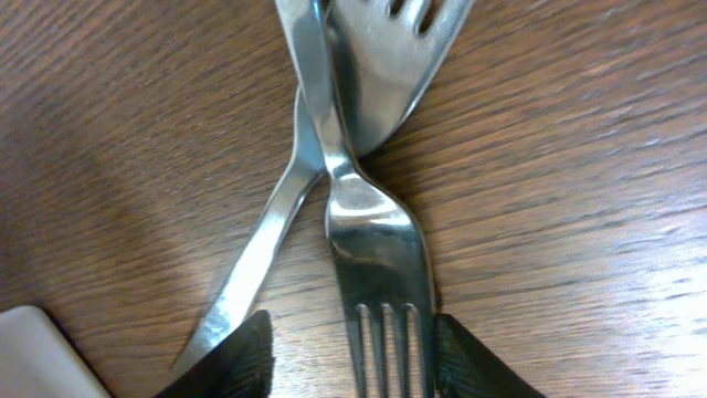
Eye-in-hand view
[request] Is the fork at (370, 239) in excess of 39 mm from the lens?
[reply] yes
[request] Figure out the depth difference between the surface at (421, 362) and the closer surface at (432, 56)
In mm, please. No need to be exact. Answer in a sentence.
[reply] The gap is 29 mm.
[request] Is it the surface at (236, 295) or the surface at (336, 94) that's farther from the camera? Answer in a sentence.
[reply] That's the surface at (236, 295).
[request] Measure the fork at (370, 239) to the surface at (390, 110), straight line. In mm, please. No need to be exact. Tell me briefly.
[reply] Looks like 32 mm.
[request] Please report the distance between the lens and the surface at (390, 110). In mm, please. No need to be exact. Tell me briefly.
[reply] Roughly 80 mm.
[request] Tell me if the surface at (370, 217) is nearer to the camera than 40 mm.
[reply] no
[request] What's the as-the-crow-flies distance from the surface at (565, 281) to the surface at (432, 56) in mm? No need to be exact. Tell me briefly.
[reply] Looks like 61 mm.
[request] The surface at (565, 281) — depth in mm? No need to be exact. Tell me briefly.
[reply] About 85 mm.
